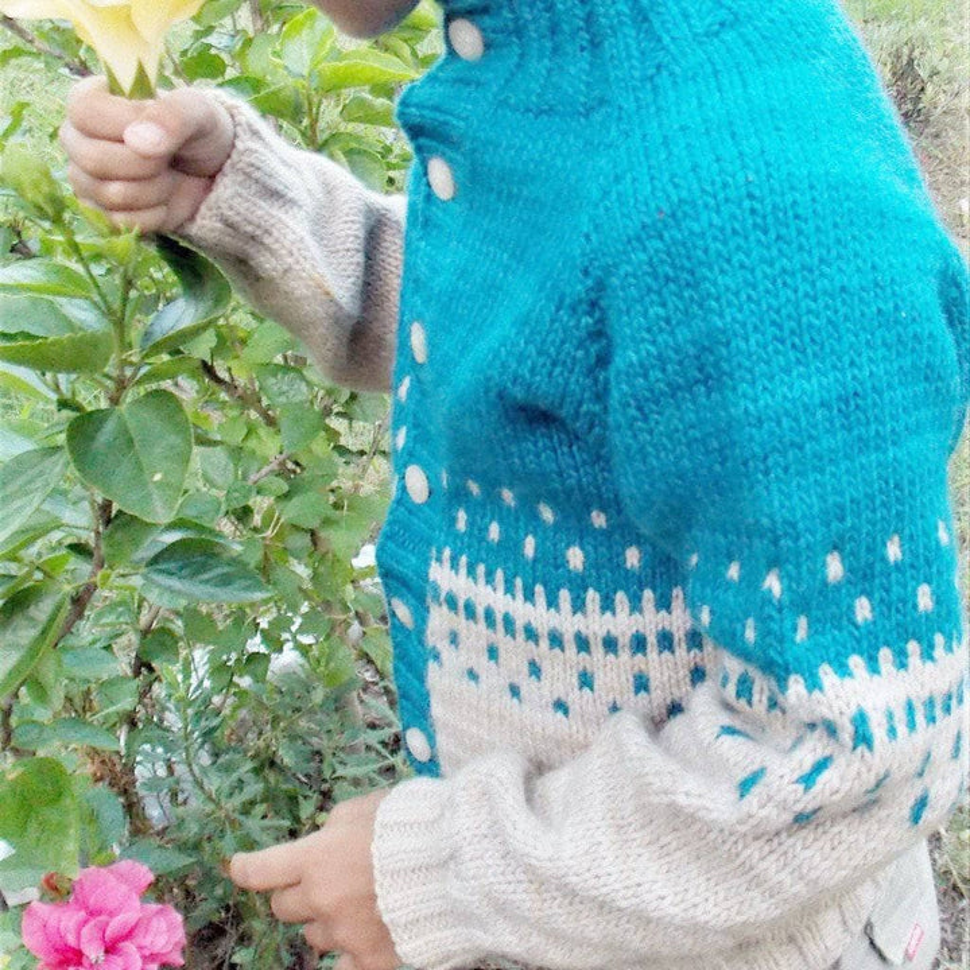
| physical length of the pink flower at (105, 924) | 7.0 cm |
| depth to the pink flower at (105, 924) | 81.3 cm |
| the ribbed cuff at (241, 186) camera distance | 83.6 cm |
